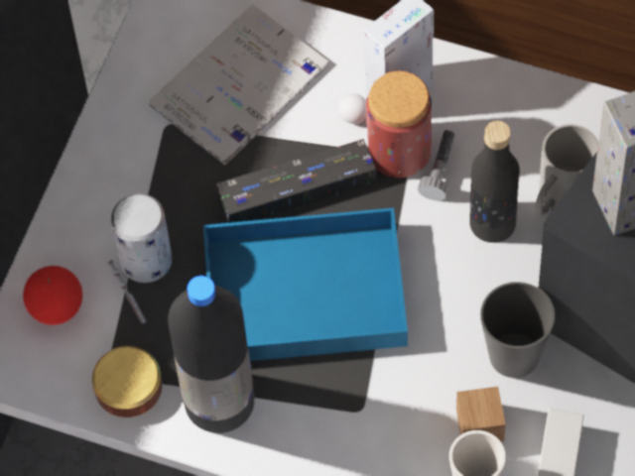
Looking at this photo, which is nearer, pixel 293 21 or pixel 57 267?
pixel 57 267

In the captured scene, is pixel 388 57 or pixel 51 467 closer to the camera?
pixel 388 57

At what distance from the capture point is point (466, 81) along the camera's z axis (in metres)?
3.46

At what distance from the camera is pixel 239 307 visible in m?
3.04

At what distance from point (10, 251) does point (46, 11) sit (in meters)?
0.38

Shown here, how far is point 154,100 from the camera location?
344.5 cm

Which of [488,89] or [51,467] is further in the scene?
[51,467]

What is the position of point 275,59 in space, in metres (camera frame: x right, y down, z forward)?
(-0.056, -0.235, 3.468)

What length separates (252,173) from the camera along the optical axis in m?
3.36

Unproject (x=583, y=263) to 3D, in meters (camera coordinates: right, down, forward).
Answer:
(0.311, 0.030, 3.069)

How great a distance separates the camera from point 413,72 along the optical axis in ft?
11.10

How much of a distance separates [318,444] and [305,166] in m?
0.37

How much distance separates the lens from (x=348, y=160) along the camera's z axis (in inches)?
132.41

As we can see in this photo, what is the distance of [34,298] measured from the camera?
10.697ft

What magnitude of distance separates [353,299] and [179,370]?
0.29 metres

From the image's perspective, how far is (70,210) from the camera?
3.39 m

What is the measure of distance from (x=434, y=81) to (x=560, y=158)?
21.0cm
